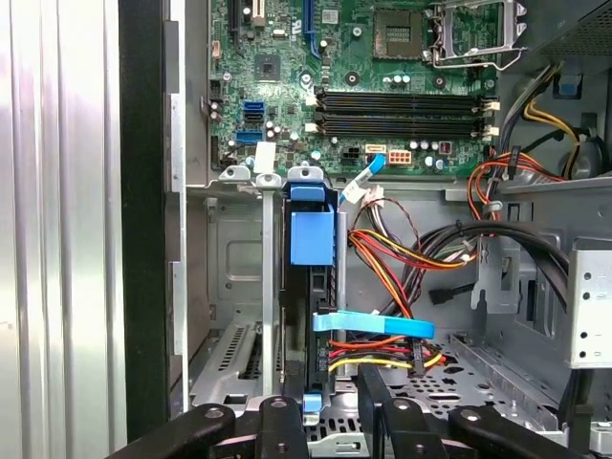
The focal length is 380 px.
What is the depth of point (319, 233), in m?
0.19
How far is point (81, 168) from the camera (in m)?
0.34
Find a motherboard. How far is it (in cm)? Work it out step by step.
Position in the image: (330, 80)
Endpoints: (209, 89), (495, 89)
Size in pixels = 495 − 209 = 286 px
Actual size ≈ 24.4 cm
Depth = focal length × actual size / size in pixels = 380 × 24.4 / 286 = 32.4 cm
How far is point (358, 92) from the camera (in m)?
0.32
